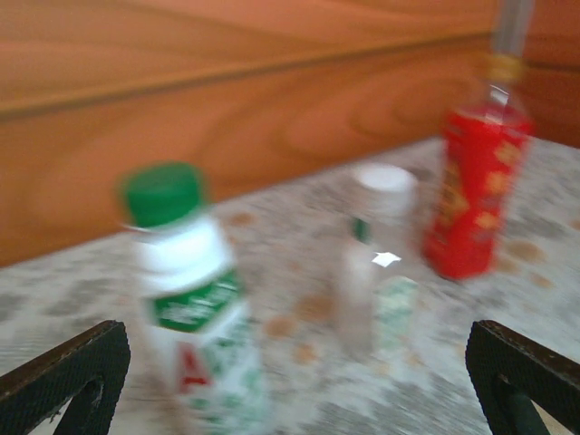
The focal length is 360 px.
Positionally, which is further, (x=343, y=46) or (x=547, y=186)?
(x=343, y=46)

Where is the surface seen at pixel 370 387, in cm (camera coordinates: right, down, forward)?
(6.4, 13.8, 28.3)

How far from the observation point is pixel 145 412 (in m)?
0.279

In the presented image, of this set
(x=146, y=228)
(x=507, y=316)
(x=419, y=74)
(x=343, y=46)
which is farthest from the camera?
(x=419, y=74)

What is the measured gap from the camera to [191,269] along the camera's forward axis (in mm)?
174

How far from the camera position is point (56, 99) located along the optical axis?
1.462ft

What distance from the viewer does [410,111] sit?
0.732m

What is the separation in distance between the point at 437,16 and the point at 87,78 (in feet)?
1.996

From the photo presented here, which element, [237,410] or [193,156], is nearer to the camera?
[237,410]

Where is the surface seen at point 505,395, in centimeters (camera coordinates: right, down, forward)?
(4.9, 4.1, 8.0)

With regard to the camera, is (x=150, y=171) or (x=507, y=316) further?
(x=507, y=316)

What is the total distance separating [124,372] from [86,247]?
0.456 m

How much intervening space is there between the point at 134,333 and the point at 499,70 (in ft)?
1.331

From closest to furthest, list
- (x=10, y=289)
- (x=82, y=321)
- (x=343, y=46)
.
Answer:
(x=82, y=321) < (x=10, y=289) < (x=343, y=46)

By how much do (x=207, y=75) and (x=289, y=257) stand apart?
29.8 centimetres

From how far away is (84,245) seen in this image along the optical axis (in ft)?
1.607

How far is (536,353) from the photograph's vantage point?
0.072 meters

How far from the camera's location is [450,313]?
0.341m

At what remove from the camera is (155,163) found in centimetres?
53.8

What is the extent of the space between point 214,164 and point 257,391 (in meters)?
0.411

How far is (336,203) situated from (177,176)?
1.269 ft

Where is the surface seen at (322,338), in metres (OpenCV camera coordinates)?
(0.029, 0.113, 0.327)

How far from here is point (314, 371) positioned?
300 mm
